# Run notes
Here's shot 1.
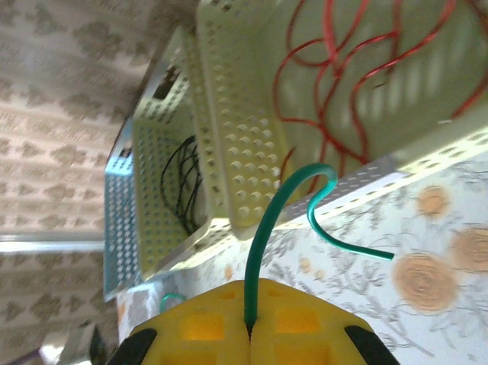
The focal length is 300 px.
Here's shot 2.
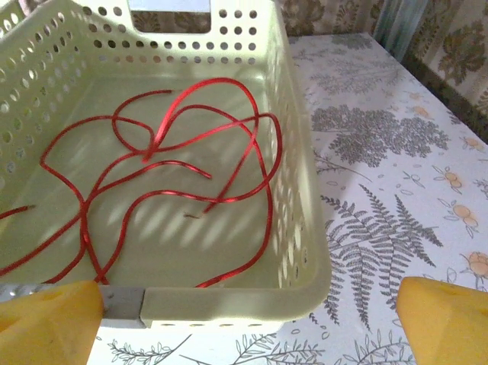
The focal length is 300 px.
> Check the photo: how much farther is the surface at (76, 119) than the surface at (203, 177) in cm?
4.2 centimetres
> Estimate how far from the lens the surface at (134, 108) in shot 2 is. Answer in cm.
29.5 centimetres
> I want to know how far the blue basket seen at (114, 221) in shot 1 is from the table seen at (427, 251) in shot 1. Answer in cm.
59.7 centimetres
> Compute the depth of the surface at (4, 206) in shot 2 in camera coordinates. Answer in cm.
19.9 centimetres
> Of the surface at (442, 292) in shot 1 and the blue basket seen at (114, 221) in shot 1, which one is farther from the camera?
The blue basket seen at (114, 221) in shot 1
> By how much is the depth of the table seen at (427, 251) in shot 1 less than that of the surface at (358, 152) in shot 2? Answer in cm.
6.5 centimetres
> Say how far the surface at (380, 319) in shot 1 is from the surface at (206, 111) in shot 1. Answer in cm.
26.4 centimetres
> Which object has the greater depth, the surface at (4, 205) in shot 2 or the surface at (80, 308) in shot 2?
The surface at (4, 205) in shot 2
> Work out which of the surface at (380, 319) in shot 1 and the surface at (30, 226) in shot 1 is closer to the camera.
The surface at (380, 319) in shot 1
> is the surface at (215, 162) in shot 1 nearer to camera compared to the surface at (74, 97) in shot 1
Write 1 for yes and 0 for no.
1
